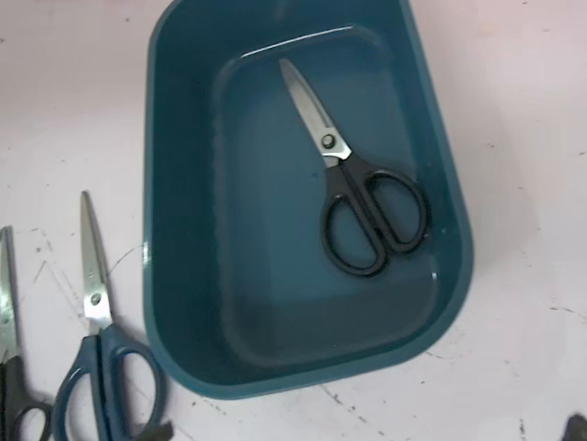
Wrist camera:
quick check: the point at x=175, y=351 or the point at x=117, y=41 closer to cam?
The point at x=175, y=351.
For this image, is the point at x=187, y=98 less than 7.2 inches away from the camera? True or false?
False.
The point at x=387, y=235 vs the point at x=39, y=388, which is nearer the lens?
The point at x=387, y=235.
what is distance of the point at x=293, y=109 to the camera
~13.1 inches.
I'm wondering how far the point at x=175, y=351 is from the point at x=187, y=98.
~6.3 inches.
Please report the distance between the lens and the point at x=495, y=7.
~12.5 inches.
